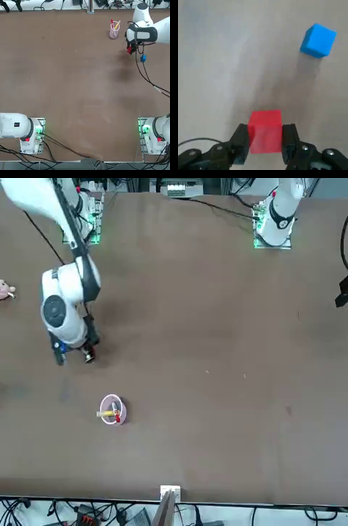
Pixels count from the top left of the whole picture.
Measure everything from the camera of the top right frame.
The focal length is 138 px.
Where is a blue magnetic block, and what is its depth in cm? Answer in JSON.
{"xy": [318, 40], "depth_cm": 19.0}
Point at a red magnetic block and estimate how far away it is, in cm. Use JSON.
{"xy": [265, 136], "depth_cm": 13.2}
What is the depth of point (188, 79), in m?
0.206
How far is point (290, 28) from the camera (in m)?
0.218
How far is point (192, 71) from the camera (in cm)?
20.6
